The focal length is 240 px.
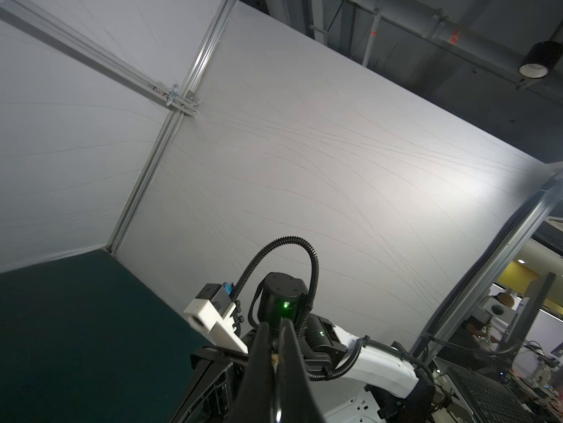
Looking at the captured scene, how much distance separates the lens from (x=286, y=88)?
737 millimetres

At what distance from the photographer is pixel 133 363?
1.904 feet

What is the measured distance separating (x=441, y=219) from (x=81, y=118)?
37.92 inches

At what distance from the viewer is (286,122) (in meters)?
0.74

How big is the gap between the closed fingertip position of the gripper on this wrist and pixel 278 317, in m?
0.25

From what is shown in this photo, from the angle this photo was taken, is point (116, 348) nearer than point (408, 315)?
Yes

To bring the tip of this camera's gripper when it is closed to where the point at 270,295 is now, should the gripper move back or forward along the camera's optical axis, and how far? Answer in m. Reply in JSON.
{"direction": "forward", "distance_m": 0.233}

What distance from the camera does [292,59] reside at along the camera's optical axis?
0.73 metres

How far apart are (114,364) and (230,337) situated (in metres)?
0.47

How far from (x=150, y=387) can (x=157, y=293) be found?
0.36 m

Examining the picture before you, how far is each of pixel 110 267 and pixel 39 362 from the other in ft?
1.13

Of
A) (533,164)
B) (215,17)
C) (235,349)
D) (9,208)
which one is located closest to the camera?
(235,349)

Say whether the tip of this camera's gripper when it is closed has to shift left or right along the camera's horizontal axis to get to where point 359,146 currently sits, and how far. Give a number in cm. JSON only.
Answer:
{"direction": "right", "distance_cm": 23.3}

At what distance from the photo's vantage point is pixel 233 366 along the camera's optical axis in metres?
0.28

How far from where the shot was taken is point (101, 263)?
30.50 inches

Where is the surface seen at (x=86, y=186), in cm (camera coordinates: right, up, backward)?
(-56.6, 6.9, -65.8)

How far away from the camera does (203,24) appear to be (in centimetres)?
71.0

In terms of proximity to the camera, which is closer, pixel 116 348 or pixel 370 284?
pixel 116 348

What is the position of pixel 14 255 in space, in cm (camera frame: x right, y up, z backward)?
(-69.7, -10.8, -58.9)

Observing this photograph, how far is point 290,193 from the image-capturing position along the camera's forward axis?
75.4 cm

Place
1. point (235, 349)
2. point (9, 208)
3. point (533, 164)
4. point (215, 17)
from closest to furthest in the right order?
point (235, 349)
point (9, 208)
point (533, 164)
point (215, 17)

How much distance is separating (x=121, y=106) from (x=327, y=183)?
619 millimetres

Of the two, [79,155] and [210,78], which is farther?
[210,78]

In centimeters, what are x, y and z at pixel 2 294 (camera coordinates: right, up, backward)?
(-65.5, -18.3, -53.1)

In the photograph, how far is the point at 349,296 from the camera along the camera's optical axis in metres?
0.74

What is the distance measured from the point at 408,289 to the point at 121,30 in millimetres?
965

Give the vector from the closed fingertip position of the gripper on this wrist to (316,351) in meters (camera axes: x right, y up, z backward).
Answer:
(0.054, -0.141, -0.257)
